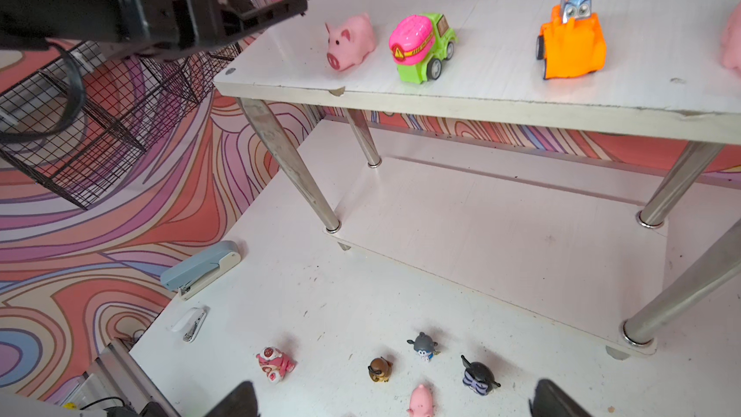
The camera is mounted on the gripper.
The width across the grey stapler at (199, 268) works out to 6.6 cm.
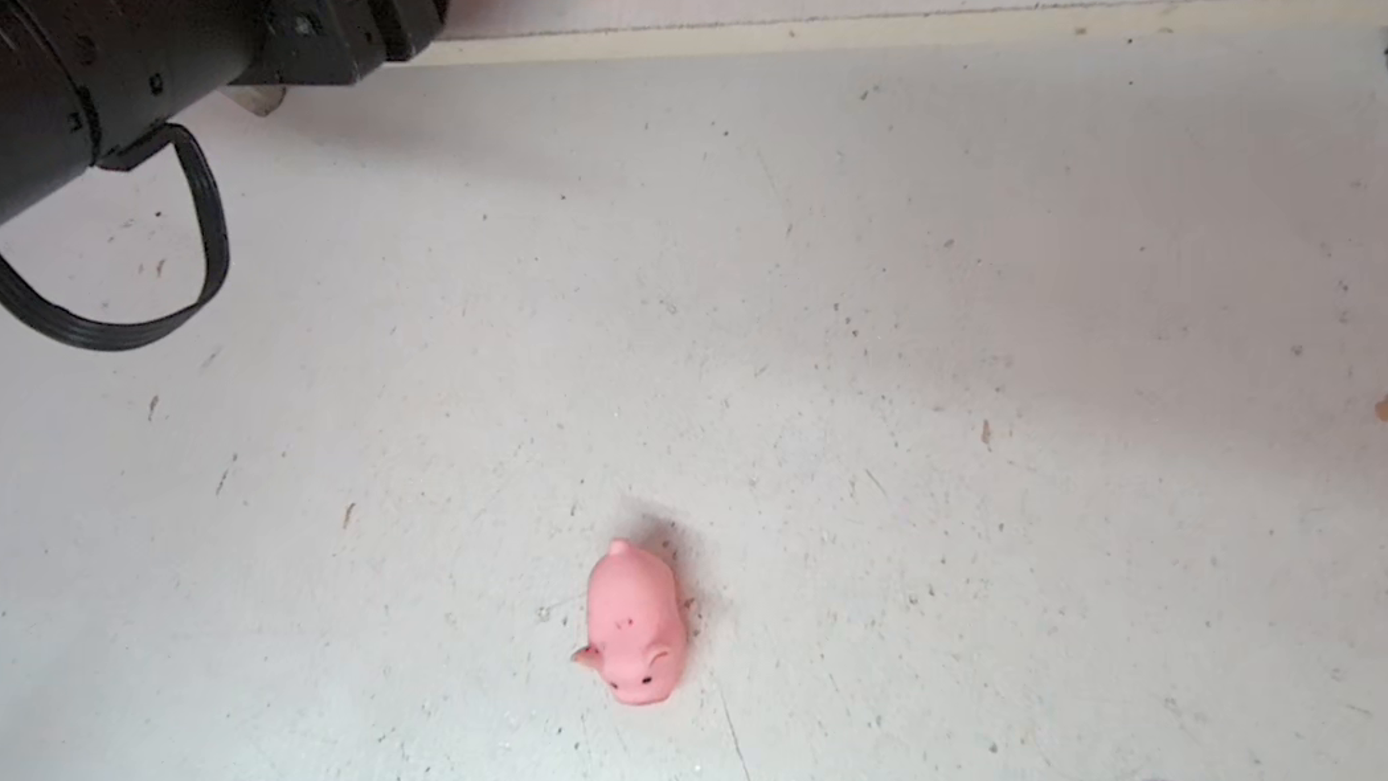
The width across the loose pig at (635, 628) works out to 3.3 cm.
